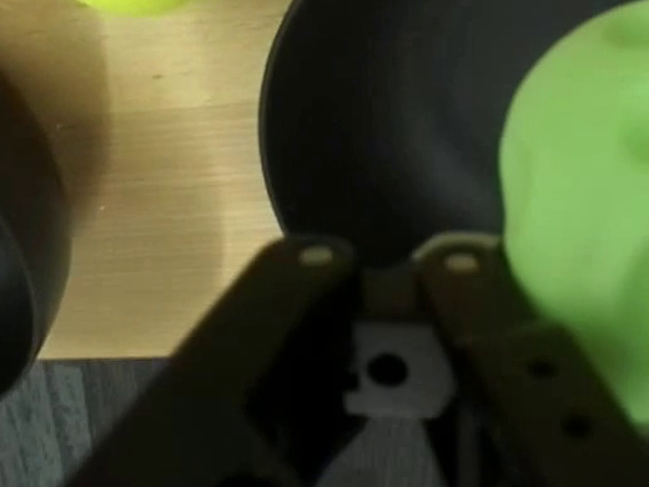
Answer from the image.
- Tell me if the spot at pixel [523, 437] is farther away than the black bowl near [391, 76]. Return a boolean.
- false
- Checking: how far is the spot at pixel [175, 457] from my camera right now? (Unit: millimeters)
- The depth is 92 mm.
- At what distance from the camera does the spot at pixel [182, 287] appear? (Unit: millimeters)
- 412 mm from the camera.
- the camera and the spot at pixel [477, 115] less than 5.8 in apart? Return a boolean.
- false
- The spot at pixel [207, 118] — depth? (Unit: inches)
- Around 14 in.
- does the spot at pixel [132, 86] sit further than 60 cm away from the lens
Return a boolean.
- false
